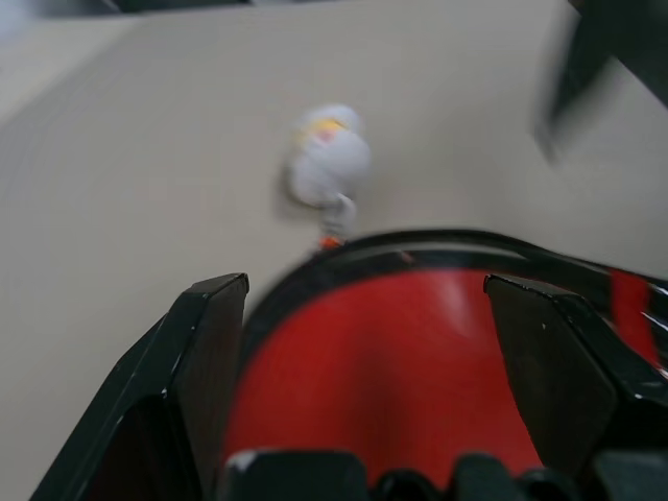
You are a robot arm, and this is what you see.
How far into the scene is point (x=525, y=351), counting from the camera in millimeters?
84 mm

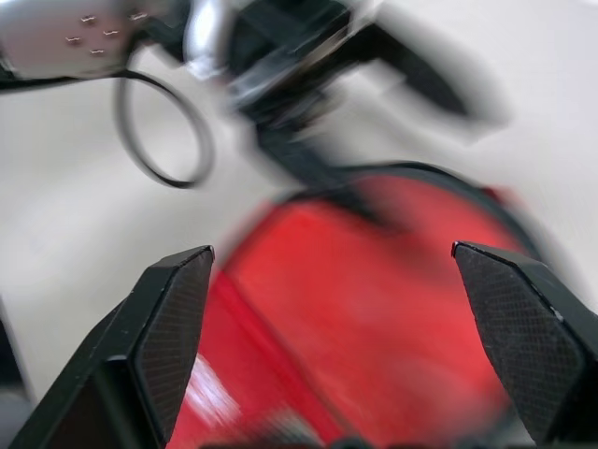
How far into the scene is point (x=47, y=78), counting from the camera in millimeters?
172 mm

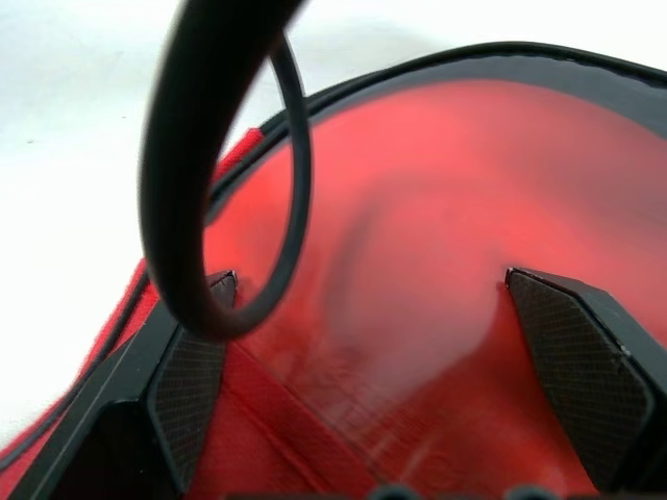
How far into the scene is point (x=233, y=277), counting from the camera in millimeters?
94 mm

